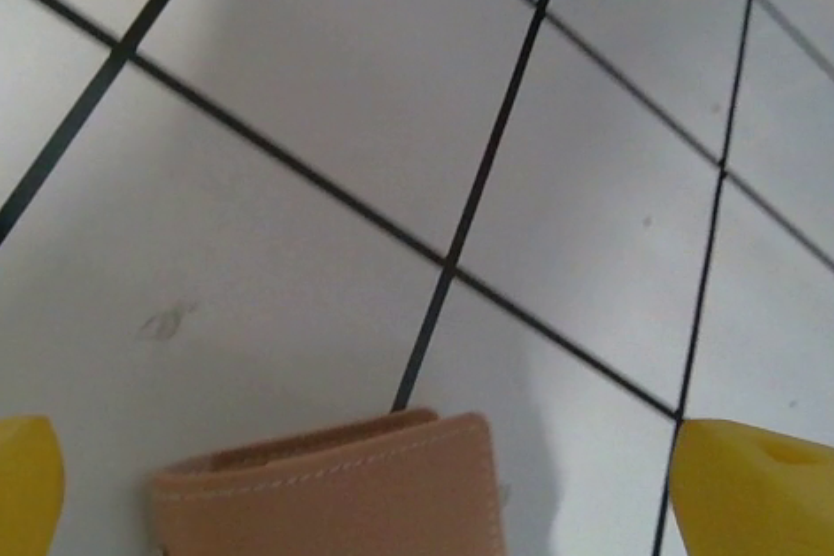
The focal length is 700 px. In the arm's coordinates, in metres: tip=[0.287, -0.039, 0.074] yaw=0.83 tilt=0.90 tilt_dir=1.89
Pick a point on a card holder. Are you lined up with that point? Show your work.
Card holder: at (332, 521)
Going straight down, the gripper lands at: (199, 435)
Error right in the picture: about 0.025 m
Error up in the picture: about -0.017 m
Picture right, in the arm's axes = (cos(yaw), sin(yaw)) = (cos(0.83), sin(0.83)) = (0.675, 0.738)
Picture up, in the arm's axes = (-sin(yaw), cos(yaw)) = (-0.738, 0.675)
Move = error right * picture right + error up * picture up = 0.025 * (0.675, 0.738) + (-0.017) * (-0.738, 0.675) = (0.029, 0.007) m
Target = tip + move = (0.287, -0.039) + (0.029, 0.007) = (0.316, -0.032) m
Length of the move = sqrt(0.029^2 + 0.007^2) = 0.030 m
Lined up (within 0.02 m)? 0.030 >= 0.02, so no
